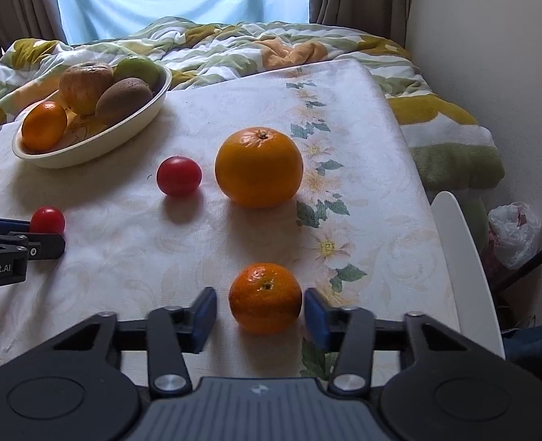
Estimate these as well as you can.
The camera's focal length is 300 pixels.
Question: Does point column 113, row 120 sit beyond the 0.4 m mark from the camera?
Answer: no

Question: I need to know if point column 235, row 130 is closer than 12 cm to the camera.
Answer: no

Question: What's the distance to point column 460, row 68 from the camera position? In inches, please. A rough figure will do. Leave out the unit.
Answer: 29

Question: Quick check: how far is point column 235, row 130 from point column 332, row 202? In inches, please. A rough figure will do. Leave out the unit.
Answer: 5

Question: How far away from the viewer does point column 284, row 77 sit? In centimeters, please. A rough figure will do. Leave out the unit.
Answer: 35

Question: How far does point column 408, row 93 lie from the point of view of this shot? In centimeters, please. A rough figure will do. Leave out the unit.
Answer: 66

